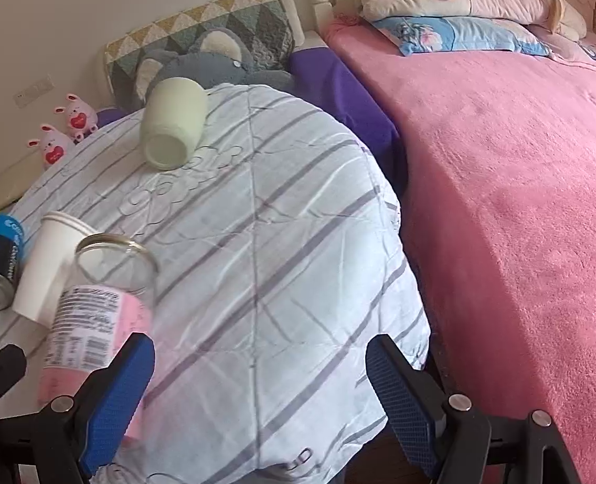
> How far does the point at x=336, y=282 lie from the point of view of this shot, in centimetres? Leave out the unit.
21.1
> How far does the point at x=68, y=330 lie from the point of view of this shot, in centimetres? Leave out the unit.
14.0
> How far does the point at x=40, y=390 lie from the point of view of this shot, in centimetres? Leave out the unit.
11.9
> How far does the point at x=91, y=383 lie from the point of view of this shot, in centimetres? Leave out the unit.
7.4
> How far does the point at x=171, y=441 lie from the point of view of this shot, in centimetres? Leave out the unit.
15.3
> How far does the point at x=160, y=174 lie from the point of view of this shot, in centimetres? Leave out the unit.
33.2
